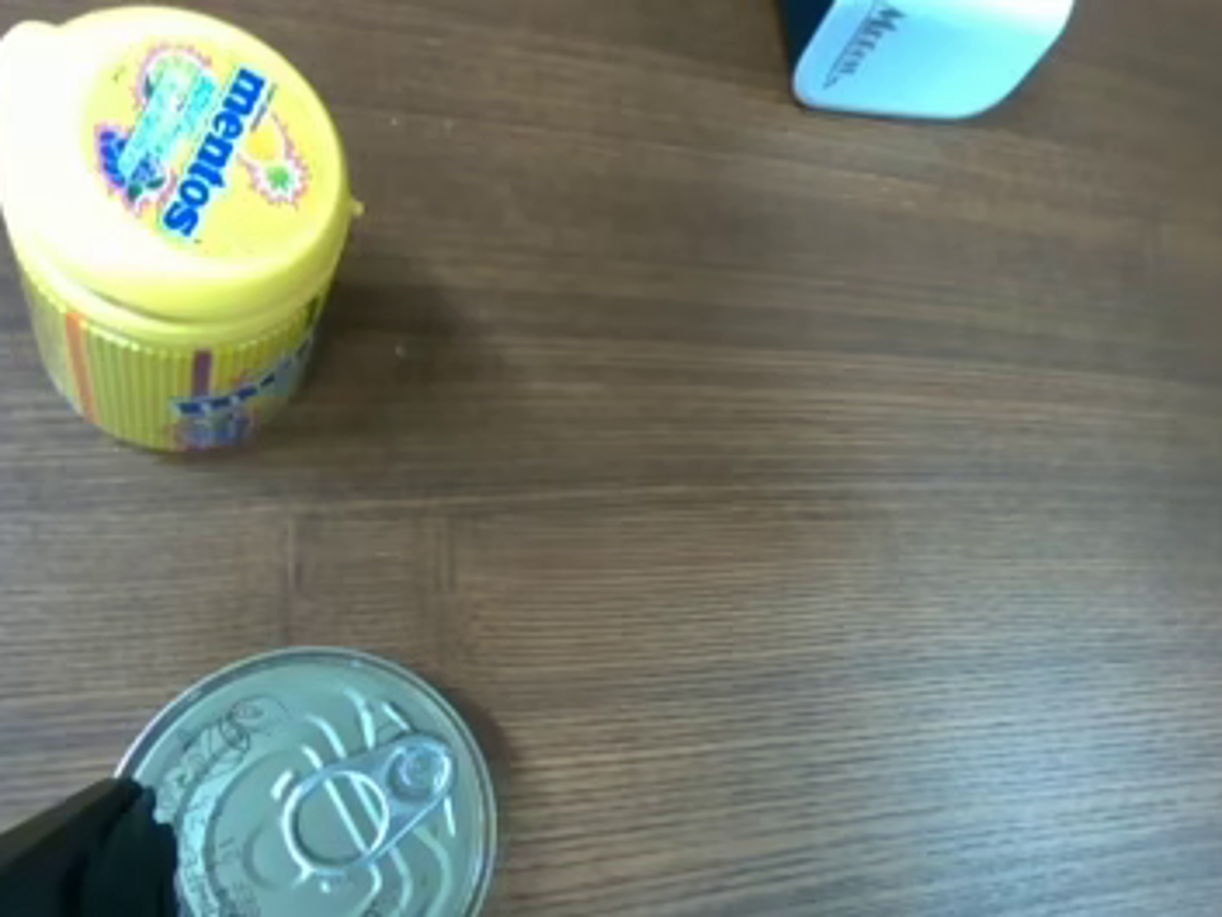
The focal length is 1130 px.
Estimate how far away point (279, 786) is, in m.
0.223
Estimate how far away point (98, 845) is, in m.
0.085
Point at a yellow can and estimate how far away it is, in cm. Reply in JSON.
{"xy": [182, 206], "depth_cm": 17.9}
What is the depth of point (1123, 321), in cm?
41.1
